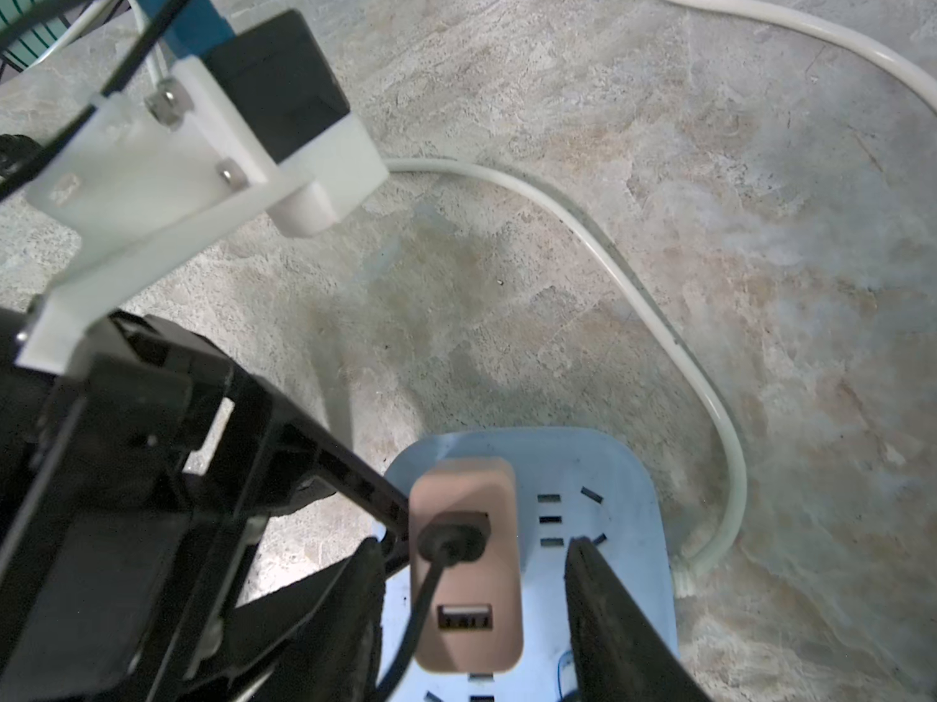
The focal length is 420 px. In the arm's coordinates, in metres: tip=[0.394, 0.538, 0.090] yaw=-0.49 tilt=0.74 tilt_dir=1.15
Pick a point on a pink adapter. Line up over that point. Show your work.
Pink adapter: at (466, 569)
Spot straight below the gripper: (467, 564)
Offset right in the picture ≈ -0.001 m
Offset up in the picture ≈ 0.000 m
Picture right, in the arm's axes = (cos(yaw), sin(yaw)) = (cos(-0.49), sin(-0.49)) = (0.882, -0.471)
Picture up, in the arm's axes = (-sin(yaw), cos(yaw)) = (0.471, 0.882)
Move = offset right × picture right + offset up × picture up = -0.001 × (0.882, -0.471) + 0.000 × (0.471, 0.882) = (-0.001, 0.000) m
New position = tip + move = (0.394, 0.538) + (-0.001, 0.000) = (0.393, 0.538) m
Distance to move = √((-0.001)² + 0.000²) = 0.001 m
Lined up already (within 0.02 m)? 0.001 < 0.02, so yes
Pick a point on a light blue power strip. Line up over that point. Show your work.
Light blue power strip: at (620, 473)
Spot straight below the gripper: (467, 564)
Offset right in the picture ≈ 0.047 m
Offset up in the picture ≈ 0.017 m
Picture right, in the arm's axes = (cos(yaw), sin(yaw)) = (cos(-0.49), sin(-0.49)) = (0.882, -0.471)
Picture up, in the arm's axes = (-sin(yaw), cos(yaw)) = (0.471, 0.882)
Move = offset right × picture right + offset up × picture up = 0.047 × (0.882, -0.471) + 0.017 × (0.471, 0.882) = (0.049, -0.007) m
New position = tip + move = (0.394, 0.538) + (0.049, -0.007) = (0.443, 0.531) m
Distance to move = √(0.049² + (-0.007)²) = 0.049 m
Lined up already (within 0.02 m)? 0.049 ≥ 0.02, so no
